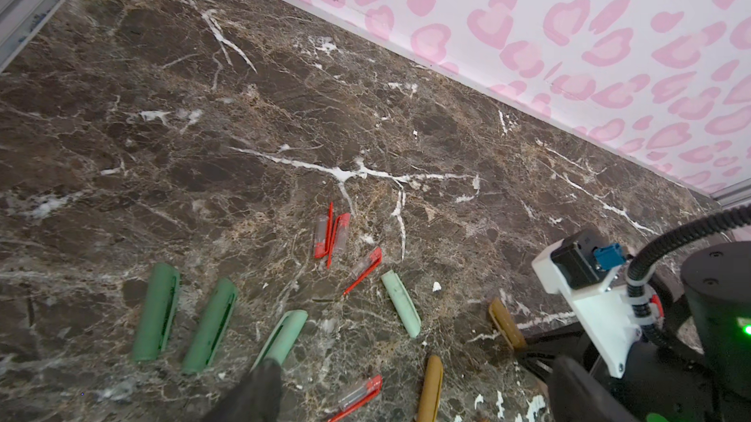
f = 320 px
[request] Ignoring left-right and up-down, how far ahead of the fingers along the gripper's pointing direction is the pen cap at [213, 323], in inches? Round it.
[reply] 4 inches
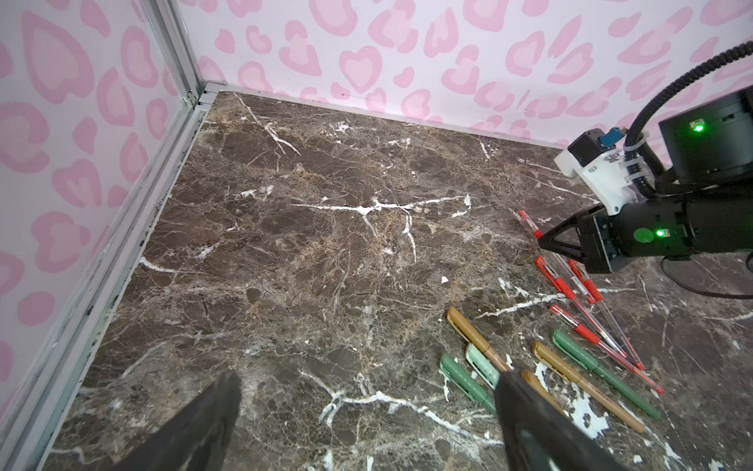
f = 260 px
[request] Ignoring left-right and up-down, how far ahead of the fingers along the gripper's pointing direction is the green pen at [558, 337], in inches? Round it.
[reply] 7 inches
